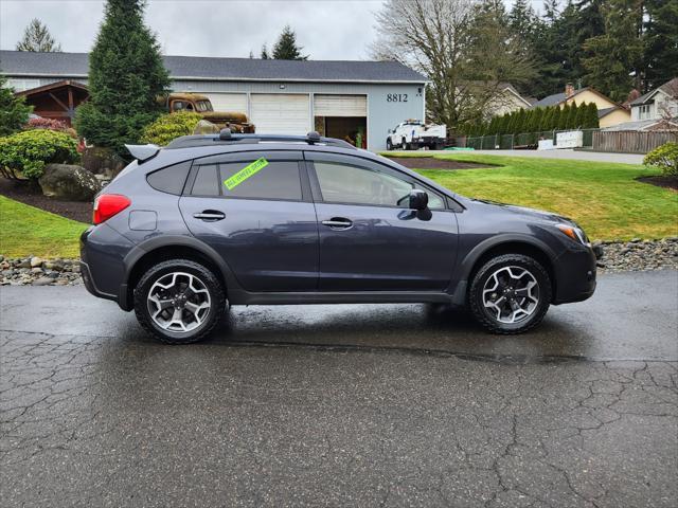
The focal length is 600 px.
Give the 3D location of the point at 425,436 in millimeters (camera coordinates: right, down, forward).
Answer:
(496, 1049, 3471)

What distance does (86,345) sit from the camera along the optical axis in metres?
5.22

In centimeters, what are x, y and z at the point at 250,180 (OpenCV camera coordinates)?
(-79, -66, 538)

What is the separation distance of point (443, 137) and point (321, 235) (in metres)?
31.7

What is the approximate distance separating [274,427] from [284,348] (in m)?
1.55

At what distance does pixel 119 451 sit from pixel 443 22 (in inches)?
1720

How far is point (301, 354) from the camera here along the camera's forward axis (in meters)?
4.99

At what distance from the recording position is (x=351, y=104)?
125 feet

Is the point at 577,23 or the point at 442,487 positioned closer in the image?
the point at 442,487

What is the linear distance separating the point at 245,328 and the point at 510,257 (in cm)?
255

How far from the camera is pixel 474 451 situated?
329cm

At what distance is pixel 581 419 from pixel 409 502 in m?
1.47

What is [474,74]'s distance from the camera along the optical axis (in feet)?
149

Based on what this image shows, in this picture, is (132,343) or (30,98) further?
(30,98)

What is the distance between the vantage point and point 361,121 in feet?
129

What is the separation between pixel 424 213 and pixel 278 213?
1296mm

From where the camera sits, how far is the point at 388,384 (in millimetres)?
4277

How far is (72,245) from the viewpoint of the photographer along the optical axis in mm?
9992

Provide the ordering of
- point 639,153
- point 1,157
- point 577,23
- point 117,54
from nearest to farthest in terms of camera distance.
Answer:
point 1,157 → point 117,54 → point 639,153 → point 577,23

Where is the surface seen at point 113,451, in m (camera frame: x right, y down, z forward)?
(-1.23, 1.08, 3.29)

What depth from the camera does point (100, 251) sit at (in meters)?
5.15

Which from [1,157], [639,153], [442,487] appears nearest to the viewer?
[442,487]

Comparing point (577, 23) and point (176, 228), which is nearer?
point (176, 228)
